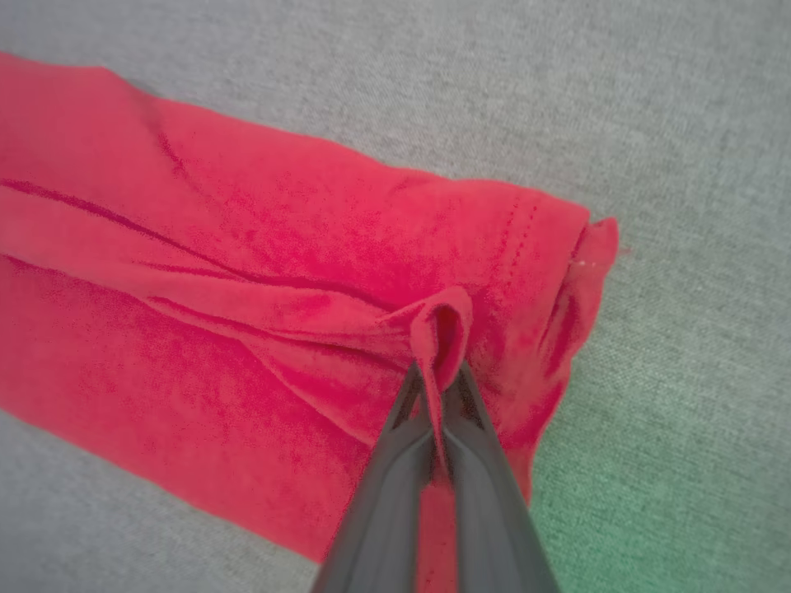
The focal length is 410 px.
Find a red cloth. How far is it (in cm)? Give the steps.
Pixel: (190, 278)
Edge pixels: (164, 486), (265, 126)
Apparent size = sqrt((265 - 164)^2 + (486 - 126)^2) = 374 px
Physical size: about 11.4 cm
Depth = focal length * physical size / apparent size = 410 * 11.4 / 374 = 12.5 cm
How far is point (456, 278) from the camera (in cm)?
10.7
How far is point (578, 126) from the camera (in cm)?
12.3
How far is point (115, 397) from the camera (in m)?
0.12
